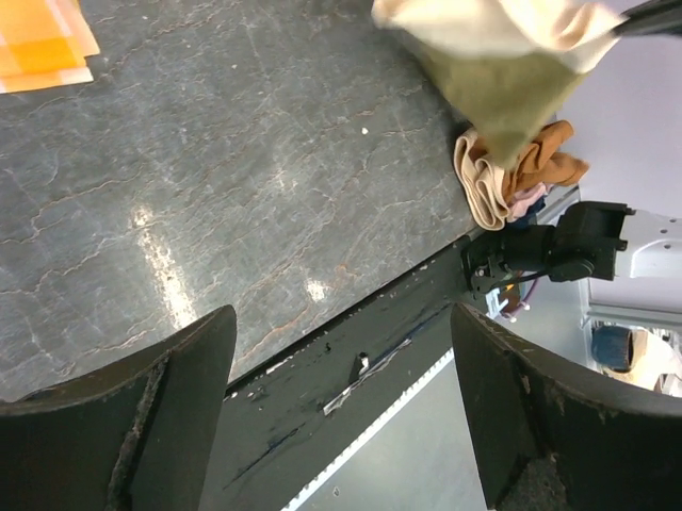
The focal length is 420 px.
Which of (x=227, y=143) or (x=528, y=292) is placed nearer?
(x=227, y=143)

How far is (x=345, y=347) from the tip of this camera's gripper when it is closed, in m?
0.248

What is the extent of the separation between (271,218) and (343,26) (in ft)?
0.625

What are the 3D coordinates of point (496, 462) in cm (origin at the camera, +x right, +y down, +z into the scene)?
(3.7, 5.1, 10.2)

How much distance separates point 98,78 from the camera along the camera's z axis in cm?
24.5

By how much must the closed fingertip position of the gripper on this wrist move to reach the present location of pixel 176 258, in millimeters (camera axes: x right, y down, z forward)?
(-114, -18, 132)

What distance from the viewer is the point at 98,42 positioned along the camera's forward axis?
0.244 m

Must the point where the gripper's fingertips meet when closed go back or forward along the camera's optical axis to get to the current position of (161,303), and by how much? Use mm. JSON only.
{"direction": "forward", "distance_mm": 126}

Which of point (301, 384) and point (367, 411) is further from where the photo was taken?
point (367, 411)

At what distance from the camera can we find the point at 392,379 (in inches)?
16.99

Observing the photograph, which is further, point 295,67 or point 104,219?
point 295,67

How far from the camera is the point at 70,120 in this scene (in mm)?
236

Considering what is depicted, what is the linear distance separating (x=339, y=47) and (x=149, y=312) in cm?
27.2

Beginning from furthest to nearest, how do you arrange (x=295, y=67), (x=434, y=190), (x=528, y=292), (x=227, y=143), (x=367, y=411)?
(x=528, y=292), (x=434, y=190), (x=367, y=411), (x=295, y=67), (x=227, y=143)

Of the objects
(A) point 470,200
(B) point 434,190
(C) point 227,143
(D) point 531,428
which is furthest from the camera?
(A) point 470,200

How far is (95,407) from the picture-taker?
0.213 ft

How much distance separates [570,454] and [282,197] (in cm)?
29.3

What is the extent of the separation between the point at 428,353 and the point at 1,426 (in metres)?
0.453

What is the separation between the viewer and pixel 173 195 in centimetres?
27.7

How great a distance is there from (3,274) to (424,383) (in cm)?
39.2

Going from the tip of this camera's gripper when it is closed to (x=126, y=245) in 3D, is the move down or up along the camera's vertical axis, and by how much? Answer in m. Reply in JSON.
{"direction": "up", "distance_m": 0.026}

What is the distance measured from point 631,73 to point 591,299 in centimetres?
42.4

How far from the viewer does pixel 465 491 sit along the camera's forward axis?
0.539 meters

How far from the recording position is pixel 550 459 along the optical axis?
0.246 ft

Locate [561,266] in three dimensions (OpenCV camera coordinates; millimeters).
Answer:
(247, 11, 479)

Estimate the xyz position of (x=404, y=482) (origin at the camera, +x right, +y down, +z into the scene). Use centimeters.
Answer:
(6.3, 24.7, 45.4)

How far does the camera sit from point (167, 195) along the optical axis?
0.903 ft
